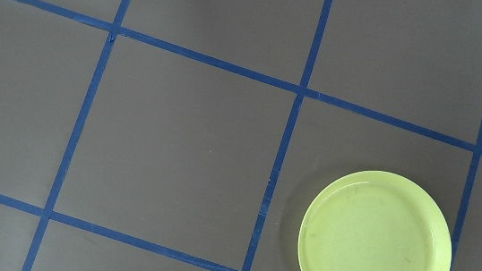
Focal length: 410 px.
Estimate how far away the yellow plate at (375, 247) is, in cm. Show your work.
Actual size ≈ 18.4 cm
Opposite edges: (297, 249), (451, 249)
Size in the image = 451 − 297 = 154 px
Distance from the camera = focal length × actual size / size in the image = 410 × 18.4 / 154 = 49.0 cm
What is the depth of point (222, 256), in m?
0.49
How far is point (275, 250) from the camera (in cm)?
49.5
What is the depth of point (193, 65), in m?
0.51
